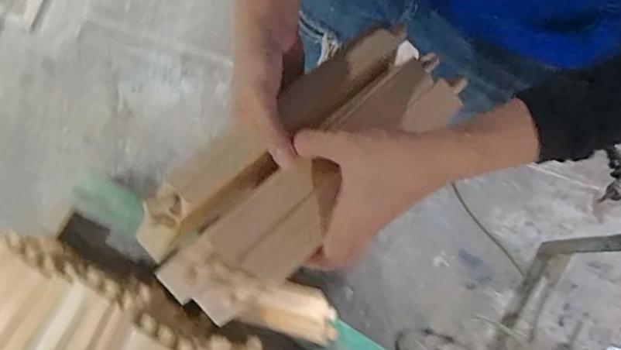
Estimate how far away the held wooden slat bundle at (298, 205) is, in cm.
41.1
